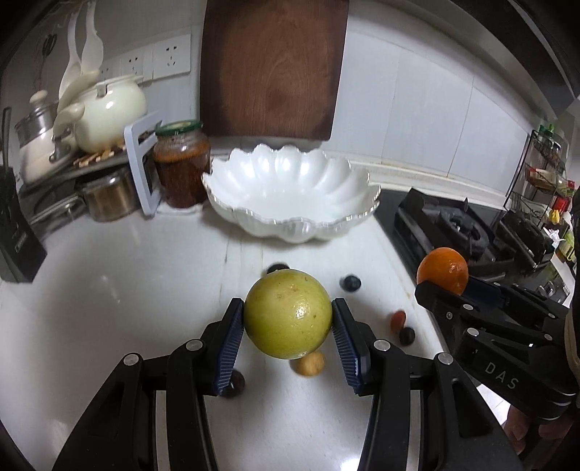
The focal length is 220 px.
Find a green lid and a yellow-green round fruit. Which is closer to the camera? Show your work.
Green lid: at (176, 128), depth ≈ 27.2 cm
Yellow-green round fruit: at (286, 309), depth ≈ 9.4 cm
Compare the depths: 9.4 < 27.2
Answer: yellow-green round fruit
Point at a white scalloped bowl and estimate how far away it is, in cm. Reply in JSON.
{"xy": [297, 196], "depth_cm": 39.9}
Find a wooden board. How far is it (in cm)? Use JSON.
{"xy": [272, 56], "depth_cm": 29.5}
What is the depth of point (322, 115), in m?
0.380
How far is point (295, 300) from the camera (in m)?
0.096
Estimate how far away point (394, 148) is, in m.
0.467
